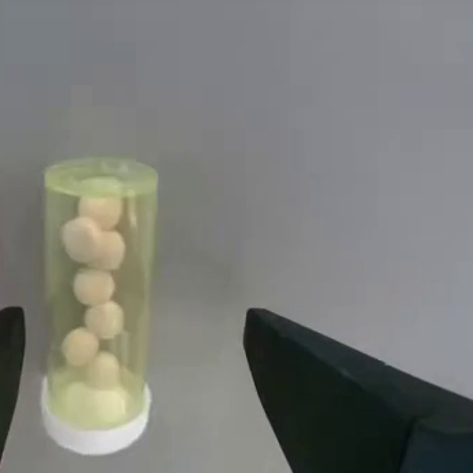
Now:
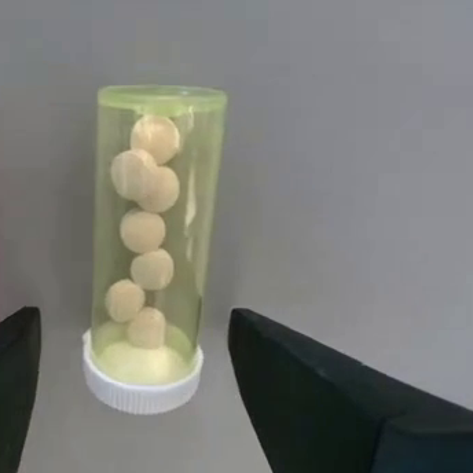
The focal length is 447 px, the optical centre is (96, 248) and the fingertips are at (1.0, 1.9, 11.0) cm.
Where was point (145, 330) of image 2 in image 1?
[100, 372]
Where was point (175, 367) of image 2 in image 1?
[127, 406]
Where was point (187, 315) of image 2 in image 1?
[137, 359]
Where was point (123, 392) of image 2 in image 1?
[77, 433]
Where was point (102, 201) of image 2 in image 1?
[52, 262]
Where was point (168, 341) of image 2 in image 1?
[121, 382]
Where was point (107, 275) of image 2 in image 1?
[63, 325]
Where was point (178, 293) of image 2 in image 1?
[128, 339]
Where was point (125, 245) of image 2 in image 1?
[78, 299]
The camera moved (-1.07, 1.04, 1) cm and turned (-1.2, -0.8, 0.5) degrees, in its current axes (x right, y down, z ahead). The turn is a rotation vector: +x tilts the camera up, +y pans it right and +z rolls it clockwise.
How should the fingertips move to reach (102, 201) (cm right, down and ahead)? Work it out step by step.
In image 1: (52, 262)
Lens distortion: small
With the camera's turn undone = (52, 262) rotated by (1.2, 0.8, -0.5) degrees = (58, 253)
Disparity in y = 253 − 201 = 52 px
Pixels from centre = 253 − 248 = 5 px
Depth = (focal length × move down − pixels from centre × move ahead) / disparity = (447 × 1.04 − 5 × 1) / 52 = (464.88 − 5) / 52 = 459.88 / 52 = 8.8 cm
Right of the camera = (x − centre x) × depth / focal length = (102 − 96) × 8.8 / 447 = 0.1 cm
Down from the camera = (y − centre y) × depth / focal length = (201 − 248) × 8.8 / 447 = -0.9 cm
From the fingertips = (right, down, depth) − fingertips = (0.1, -0.9, 8.8) − (1.0, 1.9, 11.0) = (-0.9, -2.8, -2.2) cm
Would the fingertips close on that exact spot? no
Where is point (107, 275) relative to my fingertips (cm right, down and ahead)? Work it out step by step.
In image 1: (63, 325)
Lens distortion: small
With the camera's turn undone = (63, 325) rotated by (1.2, 0.8, -0.5) degrees = (70, 316)
Disparity in y = 316 − 275 = 41 px
Pixels from centre = 316 − 248 = 68 px
Depth = (focal length × move down − pixels from centre × move ahead) / disparity = (447 × 1.04 − 68 × 1) / 41 = (464.88 − 68) / 41 = 396.88 / 41 = 9.7 cm
Right of the camera = (x − centre x) × depth / focal length = (107 − 96) × 9.7 / 447 = 0.2 cm
Down from the camera = (y − centre y) × depth / focal length = (275 − 248) × 9.7 / 447 = 0.6 cm
From the fingertips = (right, down, depth) − fingertips = (0.2, 0.6, 9.7) − (1.0, 1.9, 11.0) = (-0.8, -1.3, -1.3) cm
Would the fingertips close on that exact spot? maybe
